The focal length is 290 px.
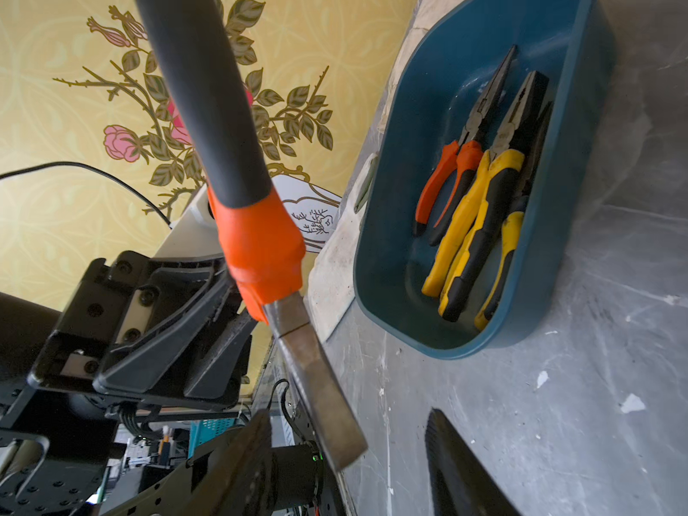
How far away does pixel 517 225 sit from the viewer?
20.7 centimetres

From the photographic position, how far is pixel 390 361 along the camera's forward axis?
0.308m

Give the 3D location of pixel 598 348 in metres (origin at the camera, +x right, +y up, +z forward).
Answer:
(0.145, -0.048, 0.167)

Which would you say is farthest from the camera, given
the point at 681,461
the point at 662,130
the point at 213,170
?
the point at 662,130

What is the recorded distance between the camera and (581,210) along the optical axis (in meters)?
0.186

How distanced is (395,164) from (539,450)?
234mm

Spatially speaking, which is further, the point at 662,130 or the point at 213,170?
the point at 662,130

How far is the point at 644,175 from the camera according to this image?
0.539ft

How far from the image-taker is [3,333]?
143 mm

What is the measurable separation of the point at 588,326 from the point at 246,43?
48.6cm

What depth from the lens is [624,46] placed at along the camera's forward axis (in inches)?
7.25

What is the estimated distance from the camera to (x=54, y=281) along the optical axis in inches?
18.23

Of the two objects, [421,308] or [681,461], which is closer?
[681,461]

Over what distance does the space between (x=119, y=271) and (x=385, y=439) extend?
10.61 inches

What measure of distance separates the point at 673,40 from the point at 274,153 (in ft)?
1.445

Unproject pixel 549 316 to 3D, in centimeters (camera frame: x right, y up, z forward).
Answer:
(13.4, -3.6, 19.0)

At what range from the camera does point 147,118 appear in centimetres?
41.3

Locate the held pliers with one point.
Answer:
(251,241)
